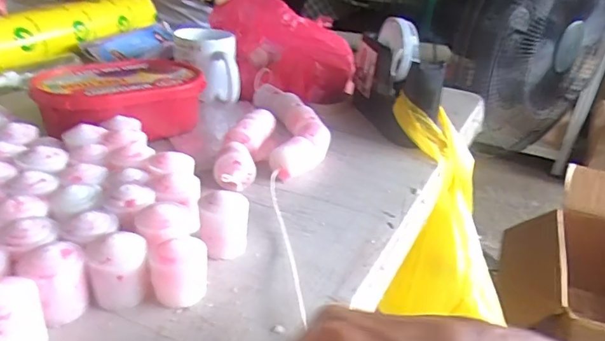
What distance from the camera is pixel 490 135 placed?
1.364m

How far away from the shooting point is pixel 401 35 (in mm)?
626

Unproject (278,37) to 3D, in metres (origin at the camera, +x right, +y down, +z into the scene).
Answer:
(-0.037, -0.198, 0.745)

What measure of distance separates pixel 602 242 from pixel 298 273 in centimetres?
96.6

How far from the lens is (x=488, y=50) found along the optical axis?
1090 millimetres

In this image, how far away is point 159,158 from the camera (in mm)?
438

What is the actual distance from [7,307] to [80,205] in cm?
11.2

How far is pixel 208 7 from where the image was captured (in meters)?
1.547

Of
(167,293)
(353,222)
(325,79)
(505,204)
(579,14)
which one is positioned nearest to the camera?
(167,293)

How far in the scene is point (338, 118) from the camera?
648mm

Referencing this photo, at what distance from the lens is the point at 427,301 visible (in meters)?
0.733

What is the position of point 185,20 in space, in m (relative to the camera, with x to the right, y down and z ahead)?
(-0.393, -0.504, 1.676)

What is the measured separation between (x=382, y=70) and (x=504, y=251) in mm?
678

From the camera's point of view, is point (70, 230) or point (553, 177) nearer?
point (70, 230)

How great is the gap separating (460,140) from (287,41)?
28.7cm

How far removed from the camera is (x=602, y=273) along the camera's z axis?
112.3 centimetres

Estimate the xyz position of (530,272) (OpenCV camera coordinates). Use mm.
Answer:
(499, 223, 1089)

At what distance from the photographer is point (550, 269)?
1063 mm

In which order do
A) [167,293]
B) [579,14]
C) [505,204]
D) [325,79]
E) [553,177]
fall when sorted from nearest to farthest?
[167,293] → [325,79] → [579,14] → [505,204] → [553,177]

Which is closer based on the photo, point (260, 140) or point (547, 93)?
point (260, 140)

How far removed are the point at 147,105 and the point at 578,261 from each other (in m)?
1.008

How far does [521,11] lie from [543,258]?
52.9 cm

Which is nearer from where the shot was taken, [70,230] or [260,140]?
[70,230]
